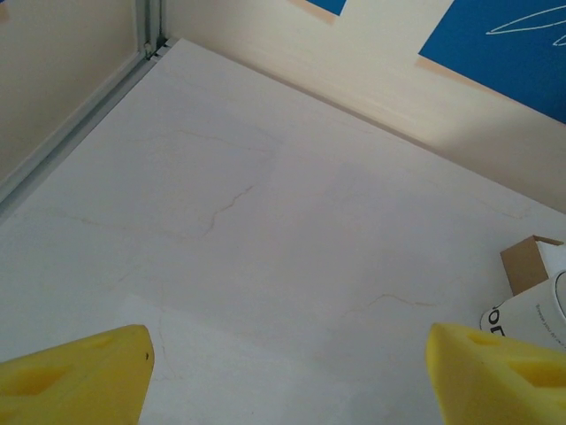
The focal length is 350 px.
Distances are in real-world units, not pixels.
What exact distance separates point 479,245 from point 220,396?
412 millimetres

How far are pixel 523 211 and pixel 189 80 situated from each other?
1.899ft

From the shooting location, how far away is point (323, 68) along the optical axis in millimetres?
546

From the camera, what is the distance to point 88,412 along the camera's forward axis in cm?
6.7

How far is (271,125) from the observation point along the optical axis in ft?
1.678

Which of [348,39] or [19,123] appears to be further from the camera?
[348,39]

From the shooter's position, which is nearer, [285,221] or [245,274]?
[245,274]

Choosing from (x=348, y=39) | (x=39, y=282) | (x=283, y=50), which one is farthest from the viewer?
(x=283, y=50)

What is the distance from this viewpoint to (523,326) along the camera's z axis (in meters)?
0.373

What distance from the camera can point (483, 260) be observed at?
1.619 feet

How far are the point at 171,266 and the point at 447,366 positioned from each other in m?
0.319

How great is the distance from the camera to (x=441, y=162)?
1.913ft

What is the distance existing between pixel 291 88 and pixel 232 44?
116 mm

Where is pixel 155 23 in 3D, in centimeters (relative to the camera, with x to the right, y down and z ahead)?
(-20.1, -29.6, 54.1)

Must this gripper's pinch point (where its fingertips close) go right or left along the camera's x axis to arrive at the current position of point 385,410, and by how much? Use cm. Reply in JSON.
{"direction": "right", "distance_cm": 10.1}

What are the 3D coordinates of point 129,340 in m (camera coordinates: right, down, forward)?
(-0.037, 0.031, 0.083)

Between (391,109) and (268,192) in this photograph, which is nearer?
(268,192)

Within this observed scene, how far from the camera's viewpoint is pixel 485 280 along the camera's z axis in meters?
0.475

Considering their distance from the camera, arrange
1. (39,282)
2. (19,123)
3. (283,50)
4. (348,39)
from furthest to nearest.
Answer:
(283,50) > (348,39) > (19,123) > (39,282)

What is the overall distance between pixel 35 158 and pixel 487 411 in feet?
1.569

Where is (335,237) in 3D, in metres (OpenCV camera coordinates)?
(0.066, 0.032, 0.439)

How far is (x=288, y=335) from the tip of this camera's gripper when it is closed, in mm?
280

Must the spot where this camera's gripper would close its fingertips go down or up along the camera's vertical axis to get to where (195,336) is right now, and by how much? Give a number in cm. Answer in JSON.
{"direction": "down", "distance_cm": 8.4}

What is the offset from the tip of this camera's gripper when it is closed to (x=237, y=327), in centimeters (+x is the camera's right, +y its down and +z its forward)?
(-4.8, 8.0, 25.4)

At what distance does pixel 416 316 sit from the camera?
1.356 feet

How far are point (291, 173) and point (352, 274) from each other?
15.7cm

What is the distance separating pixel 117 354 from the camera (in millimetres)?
77
